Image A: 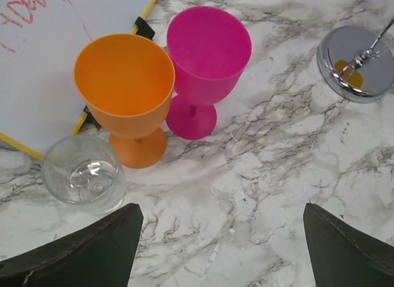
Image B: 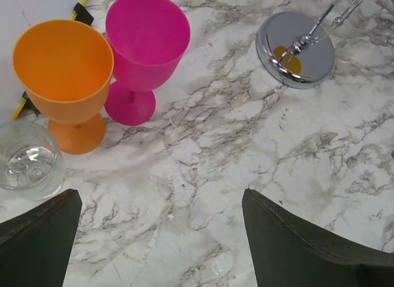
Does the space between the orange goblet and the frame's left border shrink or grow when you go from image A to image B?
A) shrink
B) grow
A)
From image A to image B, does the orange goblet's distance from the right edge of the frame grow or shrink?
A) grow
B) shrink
A)
